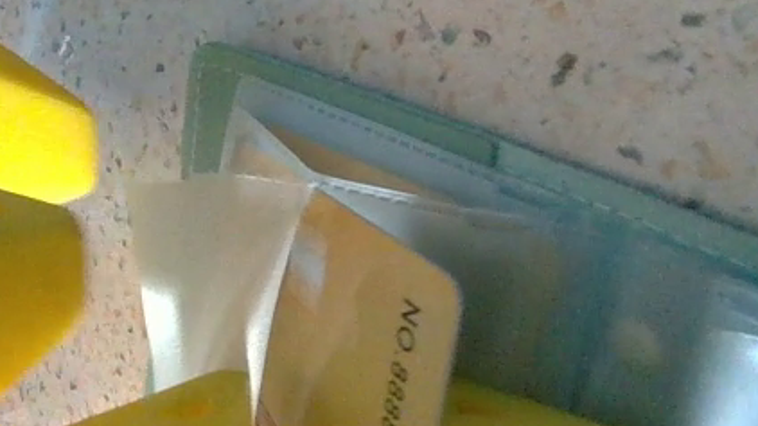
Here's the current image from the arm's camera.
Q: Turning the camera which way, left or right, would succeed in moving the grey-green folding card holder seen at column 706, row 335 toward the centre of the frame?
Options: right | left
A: right
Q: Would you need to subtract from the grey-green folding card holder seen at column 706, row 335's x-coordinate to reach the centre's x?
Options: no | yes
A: yes
